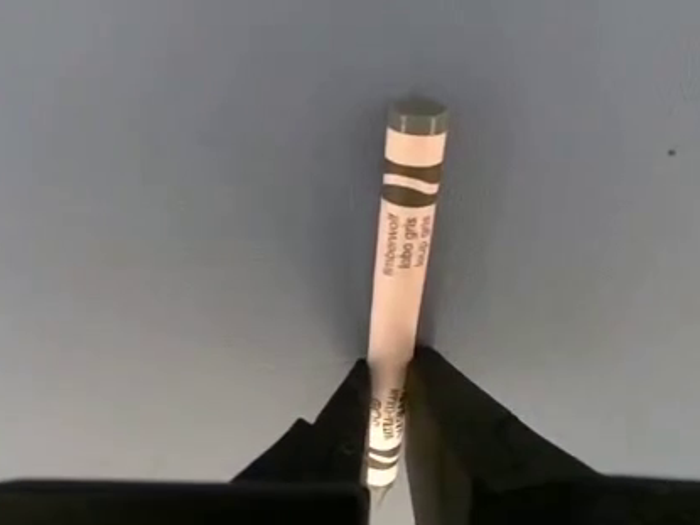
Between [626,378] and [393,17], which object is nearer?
[393,17]

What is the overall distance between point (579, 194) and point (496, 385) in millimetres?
40

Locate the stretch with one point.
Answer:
(383, 375)

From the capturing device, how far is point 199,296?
95 mm

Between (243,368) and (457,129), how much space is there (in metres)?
0.059

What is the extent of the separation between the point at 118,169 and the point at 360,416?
0.052 meters

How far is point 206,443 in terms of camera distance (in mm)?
115

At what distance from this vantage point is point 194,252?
3.57 inches

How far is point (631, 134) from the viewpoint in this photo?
7.9 centimetres

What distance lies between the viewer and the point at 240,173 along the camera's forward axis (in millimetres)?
83

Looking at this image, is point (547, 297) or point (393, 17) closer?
point (393, 17)

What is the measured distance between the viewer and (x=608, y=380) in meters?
0.103

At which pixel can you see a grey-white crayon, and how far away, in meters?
(397, 257), 0.089 meters

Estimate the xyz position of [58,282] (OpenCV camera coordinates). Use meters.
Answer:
(-0.052, 0.004, 0.094)

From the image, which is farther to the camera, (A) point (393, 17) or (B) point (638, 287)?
(B) point (638, 287)

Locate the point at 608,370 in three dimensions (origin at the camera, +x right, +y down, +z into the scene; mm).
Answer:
(48, 20, 102)

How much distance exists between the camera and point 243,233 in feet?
0.290

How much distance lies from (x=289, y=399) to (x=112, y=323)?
37 mm

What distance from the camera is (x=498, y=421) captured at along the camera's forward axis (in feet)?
0.241
